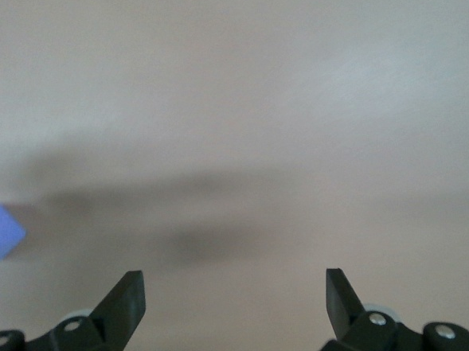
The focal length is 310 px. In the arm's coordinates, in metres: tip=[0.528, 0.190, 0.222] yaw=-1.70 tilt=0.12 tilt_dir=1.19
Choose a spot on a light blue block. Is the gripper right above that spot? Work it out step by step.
Light blue block: pixel (13, 232)
Spot straight below the gripper: (266, 192)
Gap right in the image: about -0.339 m
Gap up in the image: about -0.053 m
Image right, in the arm's axes = (cos(yaw), sin(yaw)) = (cos(-1.70), sin(-1.70)) = (-0.129, -0.992)
Image up, in the arm's axes = (-sin(yaw), cos(yaw)) = (0.992, -0.129)
Move = gap right * image right + gap up * image up = -0.339 * (-0.129, -0.992) + (-0.053) * (0.992, -0.129) = (-0.009, 0.343) m
Target = tip + move = (0.528, 0.190) + (-0.009, 0.343) = (0.519, 0.533) m
Length of the move = sqrt((-0.009)^2 + 0.343^2) = 0.343 m
Lined up (within 0.02 m)? 0.343 >= 0.02, so no
